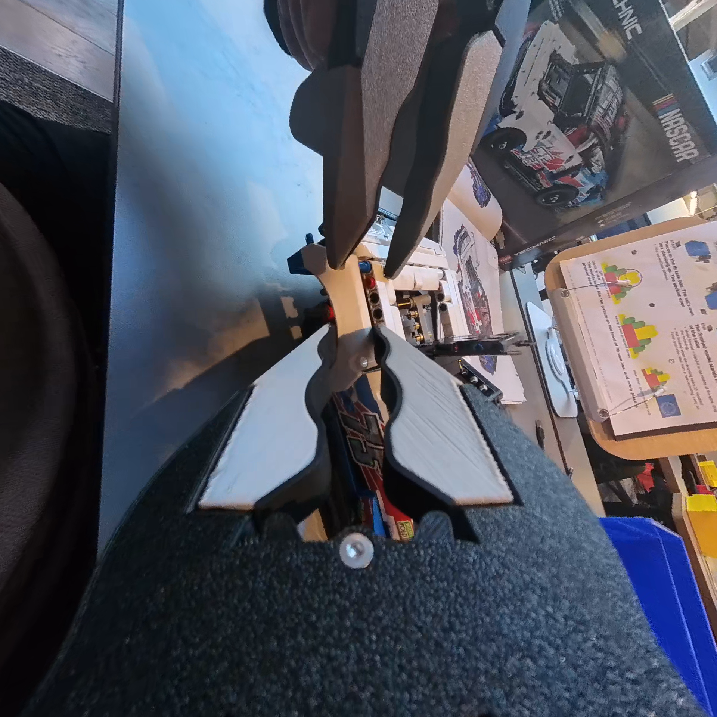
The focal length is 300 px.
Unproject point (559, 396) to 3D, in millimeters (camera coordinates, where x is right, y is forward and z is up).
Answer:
(380, 569, -72)

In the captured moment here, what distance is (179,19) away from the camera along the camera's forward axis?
0.639 feet

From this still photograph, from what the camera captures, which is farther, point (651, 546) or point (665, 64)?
point (651, 546)

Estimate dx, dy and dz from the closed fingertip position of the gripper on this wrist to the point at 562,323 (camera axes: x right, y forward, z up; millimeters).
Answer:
(330, 333, 42)

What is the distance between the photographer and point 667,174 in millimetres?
356

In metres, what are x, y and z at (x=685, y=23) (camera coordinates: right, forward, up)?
(4.984, 4.580, 5.103)

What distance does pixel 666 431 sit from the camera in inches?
17.13

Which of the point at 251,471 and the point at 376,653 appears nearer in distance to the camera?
the point at 376,653

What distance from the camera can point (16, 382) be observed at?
0.101 meters

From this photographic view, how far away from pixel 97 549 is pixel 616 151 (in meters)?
0.624

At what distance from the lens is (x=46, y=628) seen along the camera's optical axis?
0.099 m

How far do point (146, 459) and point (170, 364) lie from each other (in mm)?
42

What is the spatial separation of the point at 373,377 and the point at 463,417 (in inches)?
2.74

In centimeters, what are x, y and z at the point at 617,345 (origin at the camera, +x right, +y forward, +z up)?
(39.6, 46.0, 1.9)

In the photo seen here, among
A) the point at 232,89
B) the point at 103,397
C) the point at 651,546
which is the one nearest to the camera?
the point at 103,397

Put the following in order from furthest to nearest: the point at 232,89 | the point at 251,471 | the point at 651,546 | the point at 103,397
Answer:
the point at 651,546 > the point at 232,89 > the point at 103,397 > the point at 251,471

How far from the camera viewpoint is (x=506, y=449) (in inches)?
2.96

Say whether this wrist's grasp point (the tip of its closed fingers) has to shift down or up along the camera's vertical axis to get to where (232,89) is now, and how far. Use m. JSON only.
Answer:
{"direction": "up", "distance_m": 0.175}

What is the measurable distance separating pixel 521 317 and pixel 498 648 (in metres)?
0.586

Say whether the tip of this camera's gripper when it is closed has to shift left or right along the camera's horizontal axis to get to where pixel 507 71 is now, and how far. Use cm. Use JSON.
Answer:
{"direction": "right", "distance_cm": 6.7}

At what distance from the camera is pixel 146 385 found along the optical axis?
0.433ft

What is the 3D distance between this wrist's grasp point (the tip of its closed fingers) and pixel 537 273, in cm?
78.4

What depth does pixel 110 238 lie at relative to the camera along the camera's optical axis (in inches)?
5.46

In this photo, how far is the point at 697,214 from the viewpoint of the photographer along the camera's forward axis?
4.431 m

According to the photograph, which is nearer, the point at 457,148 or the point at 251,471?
the point at 251,471

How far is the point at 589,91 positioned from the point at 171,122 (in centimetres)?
55.8

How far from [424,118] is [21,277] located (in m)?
0.175
